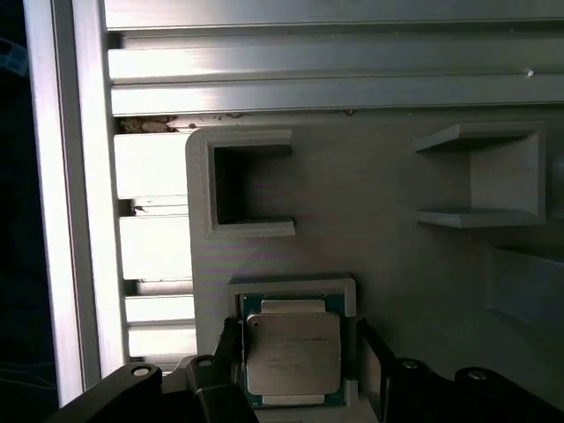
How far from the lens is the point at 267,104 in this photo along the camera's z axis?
0.551 ft

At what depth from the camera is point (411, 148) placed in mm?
164

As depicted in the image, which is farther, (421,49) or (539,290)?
(421,49)

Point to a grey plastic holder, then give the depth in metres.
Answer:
(397,282), 0.168 metres

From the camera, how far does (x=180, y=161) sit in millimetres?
169

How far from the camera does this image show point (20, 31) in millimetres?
953

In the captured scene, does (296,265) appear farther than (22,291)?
No

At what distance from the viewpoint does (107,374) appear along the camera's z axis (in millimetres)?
176

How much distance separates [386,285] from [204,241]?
9.0 centimetres

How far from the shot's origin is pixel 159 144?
168mm

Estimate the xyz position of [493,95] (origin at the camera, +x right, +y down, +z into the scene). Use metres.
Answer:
(0.105, -0.060, 0.170)

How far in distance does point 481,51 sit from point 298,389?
0.598ft

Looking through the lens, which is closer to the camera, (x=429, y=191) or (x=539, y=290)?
(x=539, y=290)

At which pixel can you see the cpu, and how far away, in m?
[293, 355], 0.155 m

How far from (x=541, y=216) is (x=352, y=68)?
10.3 cm

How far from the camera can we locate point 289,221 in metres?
0.13

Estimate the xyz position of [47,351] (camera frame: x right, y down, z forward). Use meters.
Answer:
(-0.691, 0.395, 1.024)

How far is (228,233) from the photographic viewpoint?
12.7 centimetres

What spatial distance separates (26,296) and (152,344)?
1.09 m
